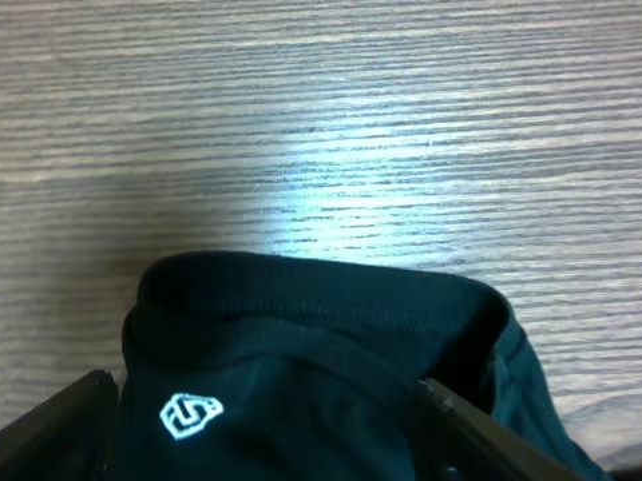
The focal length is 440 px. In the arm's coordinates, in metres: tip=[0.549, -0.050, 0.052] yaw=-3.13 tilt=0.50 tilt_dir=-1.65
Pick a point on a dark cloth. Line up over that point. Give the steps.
Dark cloth: at (301, 340)
Where the gripper would land: (256, 351)
Gap right in the image ≈ 0.015 m
Gap up in the image ≈ 0.003 m
Image right, in the arm's axes = (cos(yaw), sin(yaw)) = (cos(-3.13), sin(-3.13)) = (-1.000, -0.012)
Image up, in the arm's axes = (-sin(yaw), cos(yaw)) = (0.012, -1.000)
Move = gap right × image right + gap up × image up = 0.015 × (-1.000, -0.012) + 0.003 × (0.012, -1.000) = (-0.015, -0.003) m
Target = tip + move = (0.549, -0.050) + (-0.015, -0.003) = (0.534, -0.053) m
Length of the move = √((-0.015)² + (-0.003)²) = 0.015 m
Lined up to begin with (within 0.02 m)? 0.015 < 0.02, so yes
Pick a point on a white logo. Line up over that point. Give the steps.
White logo: at (189, 412)
Where the gripper would land: (256, 351)
Gap right in the image ≈ -0.021 m
Gap up in the image ≈ -0.019 m
Image right, in the arm's axes = (cos(yaw), sin(yaw)) = (cos(-3.13), sin(-3.13)) = (-1.000, -0.012)
Image up, in the arm's axes = (-sin(yaw), cos(yaw)) = (0.012, -1.000)
Move = gap right × image right + gap up × image up = -0.021 × (-1.000, -0.012) + (-0.019) × (0.012, -1.000) = (0.021, 0.019) m
Target = tip + move = (0.549, -0.050) + (0.021, 0.019) = (0.570, -0.031) m
Length of the move = √(0.021² + 0.019²) = 0.028 m
Lined up to begin with (within 0.02 m)? 0.028 ≥ 0.02, so no
